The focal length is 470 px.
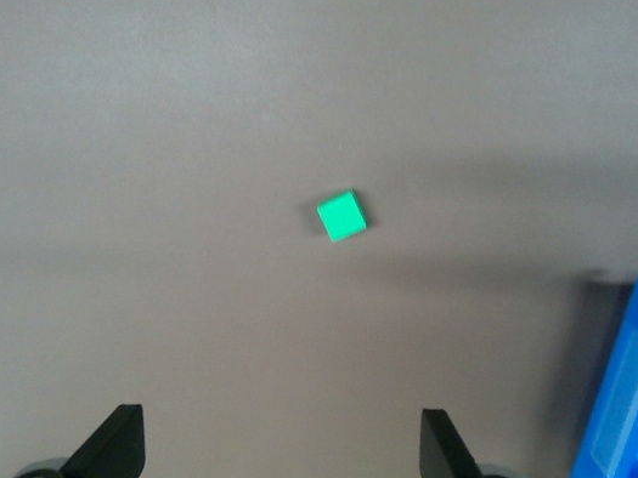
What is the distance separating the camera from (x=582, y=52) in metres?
0.410

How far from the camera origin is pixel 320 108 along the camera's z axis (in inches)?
17.26

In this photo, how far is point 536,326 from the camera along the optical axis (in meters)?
0.473

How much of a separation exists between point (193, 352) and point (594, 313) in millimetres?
417

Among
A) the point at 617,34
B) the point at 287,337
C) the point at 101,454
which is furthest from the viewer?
the point at 287,337

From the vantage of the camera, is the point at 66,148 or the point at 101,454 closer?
the point at 101,454

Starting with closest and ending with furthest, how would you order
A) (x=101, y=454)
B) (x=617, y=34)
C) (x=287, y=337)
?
(x=101, y=454), (x=617, y=34), (x=287, y=337)

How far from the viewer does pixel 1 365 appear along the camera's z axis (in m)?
0.538

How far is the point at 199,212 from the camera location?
47.1 cm

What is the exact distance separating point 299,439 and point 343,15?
0.445 meters

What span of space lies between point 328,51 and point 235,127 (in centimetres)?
11.0

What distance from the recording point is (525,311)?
470 mm

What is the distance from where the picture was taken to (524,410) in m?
0.497

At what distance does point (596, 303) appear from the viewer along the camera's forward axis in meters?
0.461

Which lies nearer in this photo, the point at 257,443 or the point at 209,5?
the point at 209,5

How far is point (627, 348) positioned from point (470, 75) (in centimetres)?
28.8

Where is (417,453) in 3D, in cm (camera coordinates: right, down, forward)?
(11.2, 24.4, 52.3)

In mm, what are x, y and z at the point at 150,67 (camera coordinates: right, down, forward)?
(-157, -159, 439)

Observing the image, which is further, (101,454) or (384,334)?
(384,334)

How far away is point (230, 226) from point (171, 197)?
0.065m

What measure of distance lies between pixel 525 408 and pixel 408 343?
0.146 metres

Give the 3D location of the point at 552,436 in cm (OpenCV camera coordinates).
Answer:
(25.3, 21.4, 50.2)

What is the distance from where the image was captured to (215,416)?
533 millimetres
